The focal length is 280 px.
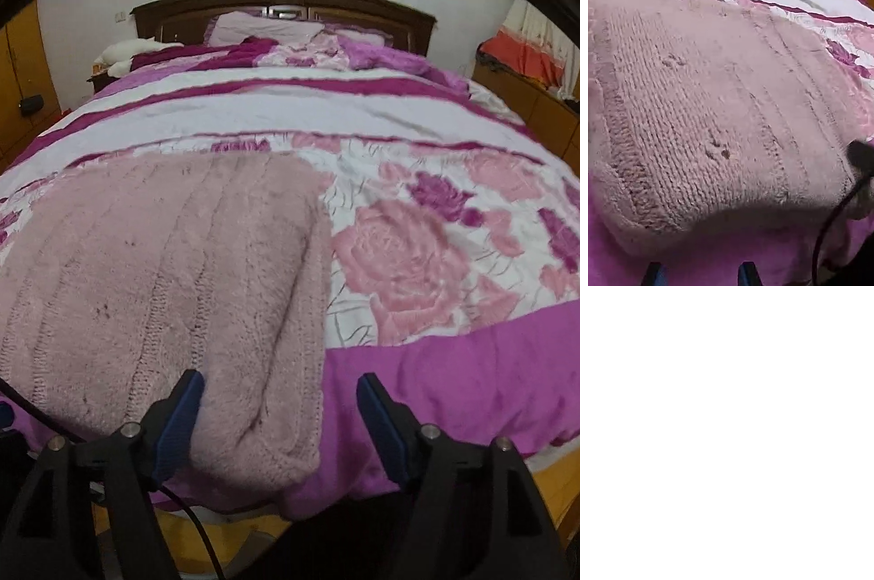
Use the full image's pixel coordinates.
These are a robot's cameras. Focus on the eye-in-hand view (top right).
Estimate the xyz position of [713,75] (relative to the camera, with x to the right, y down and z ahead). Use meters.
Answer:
(-0.010, -0.042, 0.169)

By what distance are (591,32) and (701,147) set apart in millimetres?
121

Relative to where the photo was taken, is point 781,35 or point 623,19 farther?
point 781,35

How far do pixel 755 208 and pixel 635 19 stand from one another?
0.150 meters

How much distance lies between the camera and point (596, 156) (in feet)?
0.413

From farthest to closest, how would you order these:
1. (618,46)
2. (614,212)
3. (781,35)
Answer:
(781,35), (618,46), (614,212)

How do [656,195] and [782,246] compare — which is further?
[782,246]

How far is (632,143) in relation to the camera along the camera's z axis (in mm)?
124

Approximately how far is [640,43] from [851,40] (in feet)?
1.397

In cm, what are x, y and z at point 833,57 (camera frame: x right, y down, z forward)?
(15.1, -13.1, 37.2)

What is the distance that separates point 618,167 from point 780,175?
85 mm

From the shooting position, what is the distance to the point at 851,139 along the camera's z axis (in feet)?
0.684

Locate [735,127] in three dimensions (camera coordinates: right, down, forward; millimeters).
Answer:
(2, -9, 151)

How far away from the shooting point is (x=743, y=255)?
0.545 feet

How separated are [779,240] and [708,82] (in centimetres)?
11.7

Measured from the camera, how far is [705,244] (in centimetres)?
15.3

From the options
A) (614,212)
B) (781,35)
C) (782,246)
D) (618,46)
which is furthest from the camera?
(781,35)

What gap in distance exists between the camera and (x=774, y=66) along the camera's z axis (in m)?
0.211

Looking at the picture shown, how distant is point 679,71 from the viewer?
157 mm

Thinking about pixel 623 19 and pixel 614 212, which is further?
pixel 623 19

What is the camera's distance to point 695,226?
0.124 metres

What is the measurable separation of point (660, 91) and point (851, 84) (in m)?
0.289

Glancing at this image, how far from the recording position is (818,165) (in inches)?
6.68
